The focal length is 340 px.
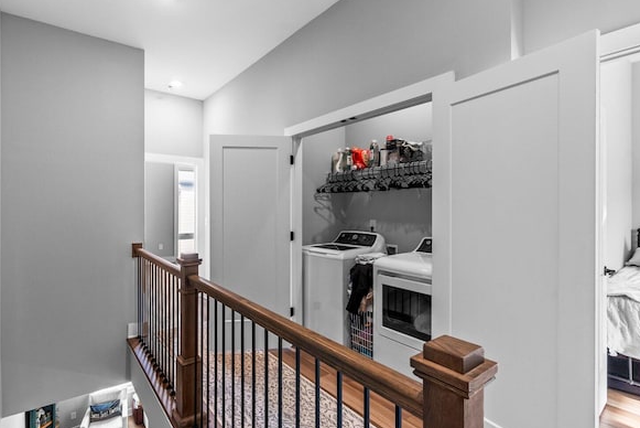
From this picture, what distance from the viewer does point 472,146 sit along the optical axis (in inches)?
66.7

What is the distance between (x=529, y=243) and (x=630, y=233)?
3182 mm

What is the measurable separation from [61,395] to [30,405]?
0.69 feet

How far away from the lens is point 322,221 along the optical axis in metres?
4.02

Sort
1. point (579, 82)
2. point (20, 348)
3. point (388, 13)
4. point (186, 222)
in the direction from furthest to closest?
point (186, 222) > point (20, 348) > point (388, 13) > point (579, 82)

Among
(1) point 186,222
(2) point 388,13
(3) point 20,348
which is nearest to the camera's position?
(2) point 388,13

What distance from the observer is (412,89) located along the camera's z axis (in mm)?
2016

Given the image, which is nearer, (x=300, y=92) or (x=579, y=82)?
(x=579, y=82)

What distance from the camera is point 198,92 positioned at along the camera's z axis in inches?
177

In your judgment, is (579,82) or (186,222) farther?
(186,222)

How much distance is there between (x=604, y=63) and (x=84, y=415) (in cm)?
1053

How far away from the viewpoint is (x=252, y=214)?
3.09m

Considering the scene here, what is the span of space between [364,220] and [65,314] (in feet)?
10.1

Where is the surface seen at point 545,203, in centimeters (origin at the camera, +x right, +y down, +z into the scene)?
(94, -4, 144)

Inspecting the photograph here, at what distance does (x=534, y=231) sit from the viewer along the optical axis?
1475mm

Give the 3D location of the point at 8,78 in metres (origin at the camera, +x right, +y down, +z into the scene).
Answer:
(-2.54, -1.10, 2.70)

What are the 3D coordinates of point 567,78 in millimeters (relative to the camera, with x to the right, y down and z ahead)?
(967, -528, 1354)

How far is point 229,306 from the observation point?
1.48 meters

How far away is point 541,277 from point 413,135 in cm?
240

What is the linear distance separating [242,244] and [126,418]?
6756 mm

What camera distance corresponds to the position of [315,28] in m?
2.84

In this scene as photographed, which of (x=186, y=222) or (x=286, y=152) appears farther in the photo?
(x=186, y=222)

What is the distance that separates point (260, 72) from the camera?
3.59 meters
